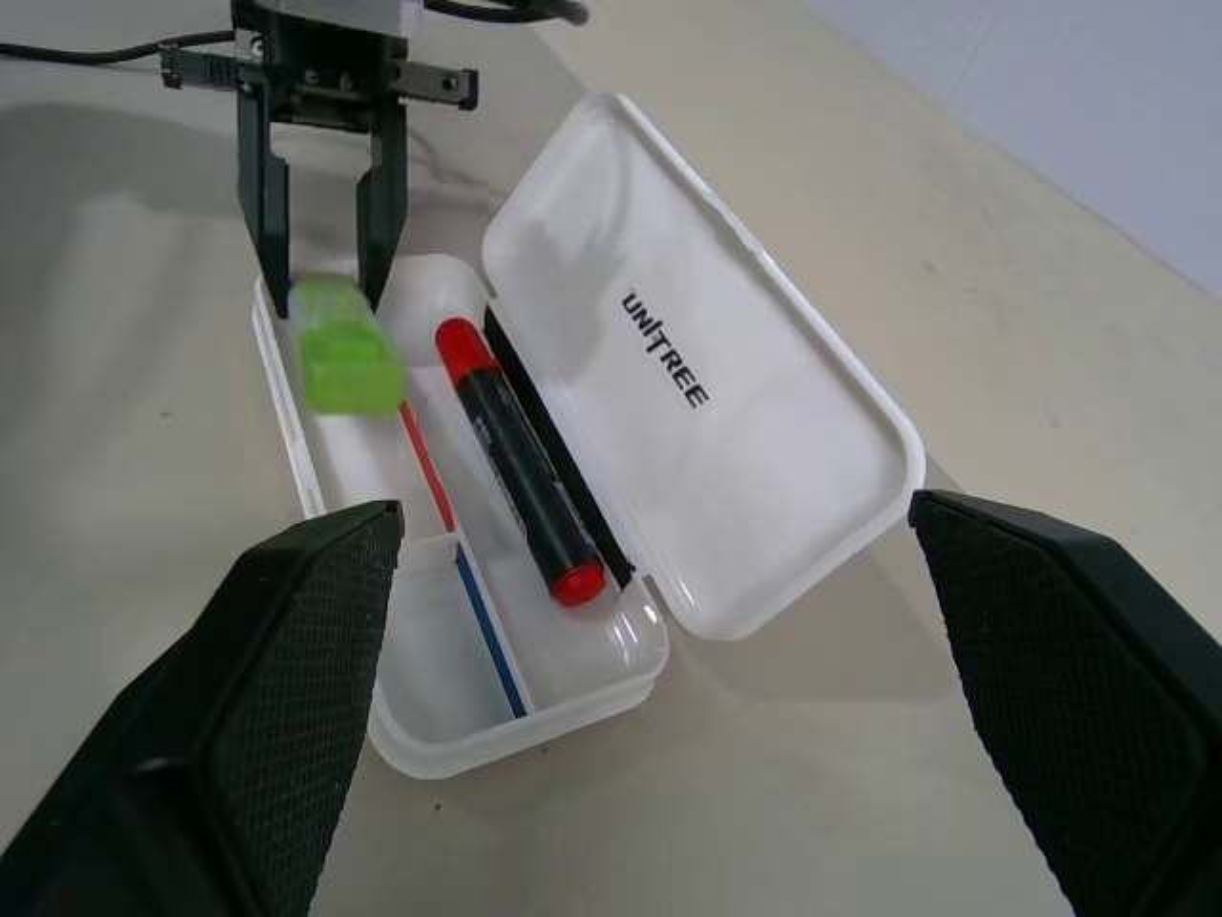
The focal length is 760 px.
Measured side to side, is the red marker at (566, 558) larger than 3 centimetres? Answer: No.
What's the distance from my viewpoint to the red marker at (566, 558)? [cm] Leave out the unit. Answer: 22.8
